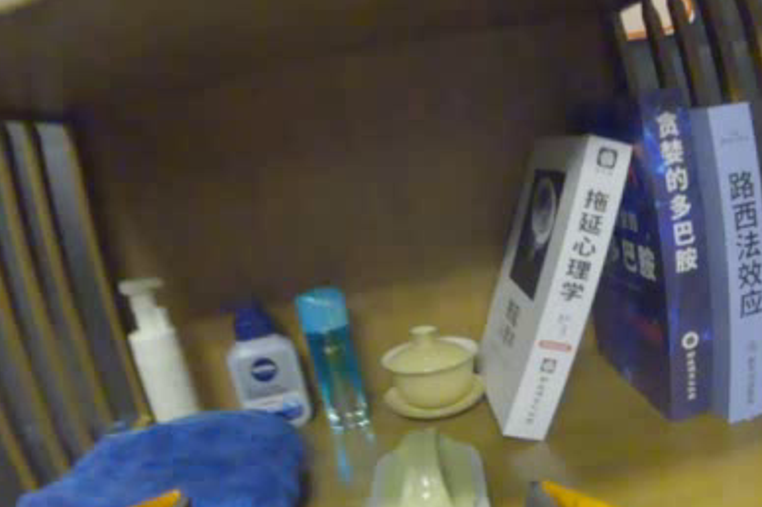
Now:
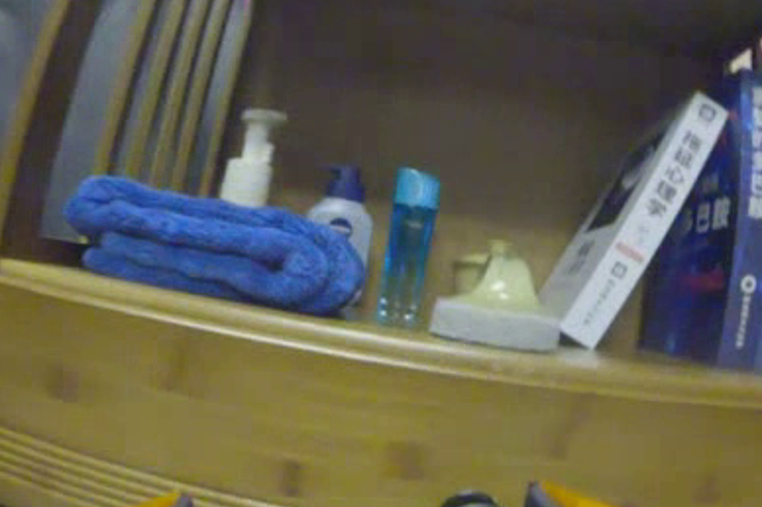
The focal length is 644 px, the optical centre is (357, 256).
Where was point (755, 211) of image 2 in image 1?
[684, 263]
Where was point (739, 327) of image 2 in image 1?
[688, 381]
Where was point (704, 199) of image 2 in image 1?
[625, 241]
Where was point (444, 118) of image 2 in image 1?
[323, 196]
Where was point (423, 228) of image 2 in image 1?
[343, 349]
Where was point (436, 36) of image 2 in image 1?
[274, 97]
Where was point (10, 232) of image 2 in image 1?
out of view
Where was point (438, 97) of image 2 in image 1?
[305, 169]
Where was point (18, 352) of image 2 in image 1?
out of view
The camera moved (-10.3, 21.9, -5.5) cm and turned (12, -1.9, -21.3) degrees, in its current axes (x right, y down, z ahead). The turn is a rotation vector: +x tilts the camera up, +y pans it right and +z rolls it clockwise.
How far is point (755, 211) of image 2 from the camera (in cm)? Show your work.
Match in image 1: (684, 263)
Lens distortion: too large to triangulate
Estimated depth ≈ 43.4 cm
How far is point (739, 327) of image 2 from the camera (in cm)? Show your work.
Match in image 1: (688, 381)
Lens distortion: too large to triangulate
Estimated depth ≈ 42.8 cm
